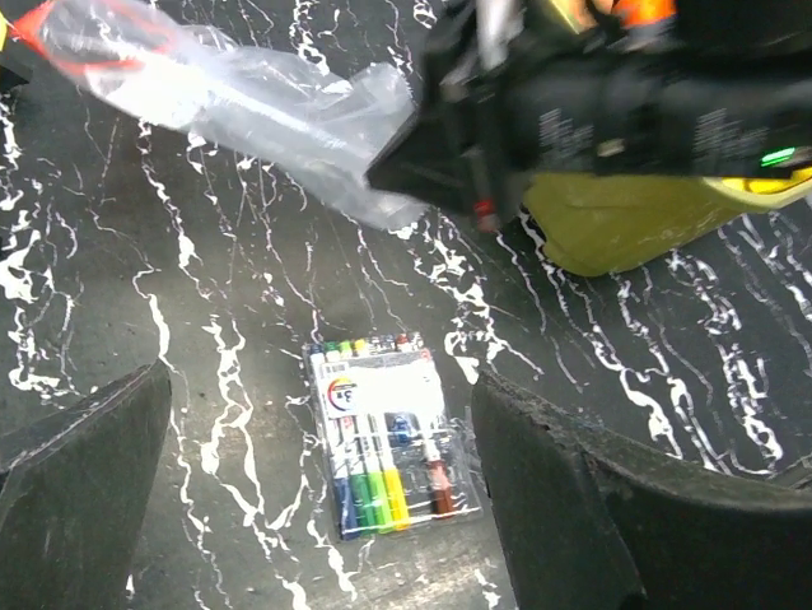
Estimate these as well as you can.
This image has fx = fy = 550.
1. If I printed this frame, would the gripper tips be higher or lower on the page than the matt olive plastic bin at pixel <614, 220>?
lower
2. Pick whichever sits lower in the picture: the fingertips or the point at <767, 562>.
the point at <767, 562>
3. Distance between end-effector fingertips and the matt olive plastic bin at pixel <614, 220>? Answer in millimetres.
approx 379mm
